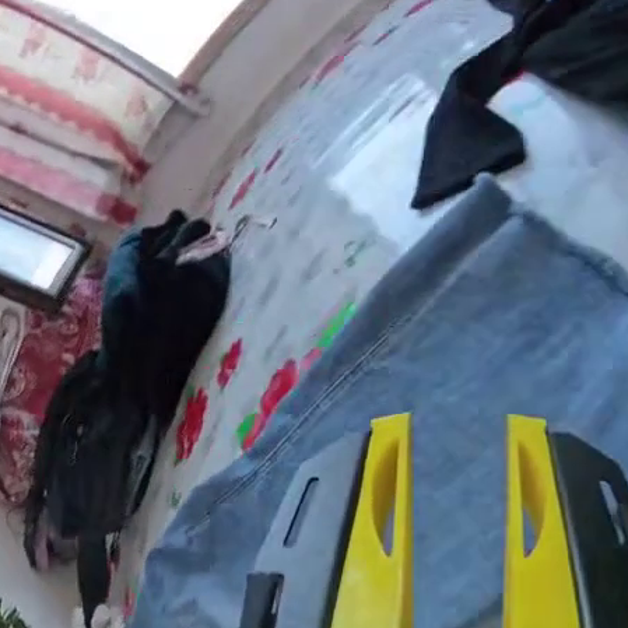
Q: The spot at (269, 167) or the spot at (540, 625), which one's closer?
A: The spot at (540, 625)
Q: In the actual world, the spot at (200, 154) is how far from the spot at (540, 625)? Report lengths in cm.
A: About 222.3 cm
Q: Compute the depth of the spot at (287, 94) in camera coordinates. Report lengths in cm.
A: About 184.5 cm
